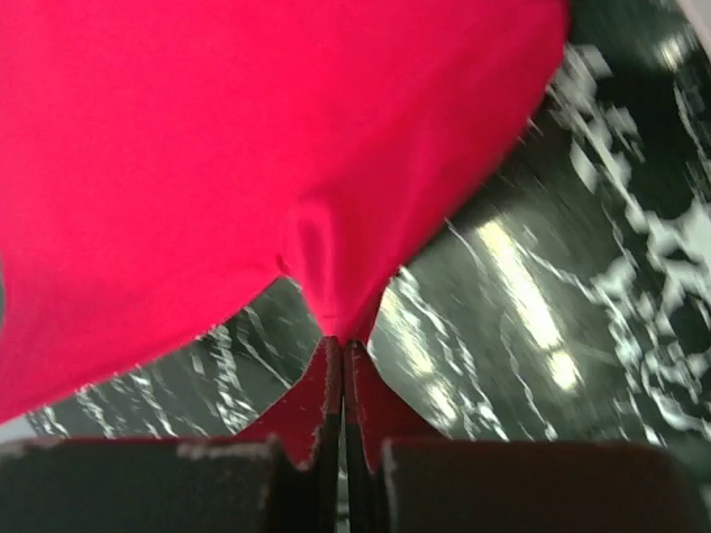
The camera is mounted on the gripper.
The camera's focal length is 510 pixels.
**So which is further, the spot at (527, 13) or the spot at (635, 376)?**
The spot at (635, 376).

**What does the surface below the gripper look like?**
It is a dark, glossy, marble-like surface with white veins.

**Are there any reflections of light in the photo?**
Yes, bright light is reflecting off the shiny dark surface.

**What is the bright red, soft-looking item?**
It is a piece of red cloth.

